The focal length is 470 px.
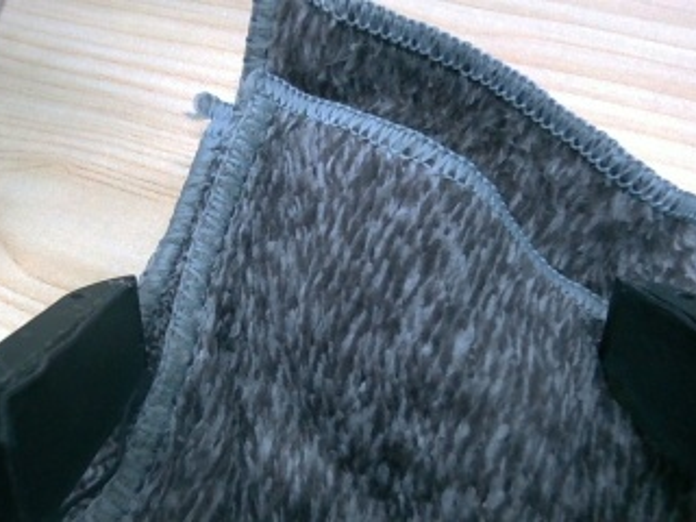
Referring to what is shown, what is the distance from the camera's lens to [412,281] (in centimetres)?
7.9

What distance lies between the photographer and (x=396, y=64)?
0.271 ft

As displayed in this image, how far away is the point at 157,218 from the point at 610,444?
4.24 inches

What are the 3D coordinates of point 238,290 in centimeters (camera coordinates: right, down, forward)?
(-1.9, 0.5, 8.2)

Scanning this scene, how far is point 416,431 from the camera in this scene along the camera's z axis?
0.246ft

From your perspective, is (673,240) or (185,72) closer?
(673,240)

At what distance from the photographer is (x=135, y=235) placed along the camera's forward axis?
0.381 ft

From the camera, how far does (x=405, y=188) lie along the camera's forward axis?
7.9cm

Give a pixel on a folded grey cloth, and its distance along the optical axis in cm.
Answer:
[390, 303], 7.8 cm

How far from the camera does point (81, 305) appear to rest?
0.221ft

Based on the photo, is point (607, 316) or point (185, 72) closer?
point (607, 316)

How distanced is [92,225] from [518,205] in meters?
0.101

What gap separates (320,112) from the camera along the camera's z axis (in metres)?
0.084

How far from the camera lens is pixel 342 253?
0.262ft

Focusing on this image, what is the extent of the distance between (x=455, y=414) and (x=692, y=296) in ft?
0.130

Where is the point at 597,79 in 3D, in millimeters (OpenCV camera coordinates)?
(75, -55, 145)

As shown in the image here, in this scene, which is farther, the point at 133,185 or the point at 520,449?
the point at 133,185
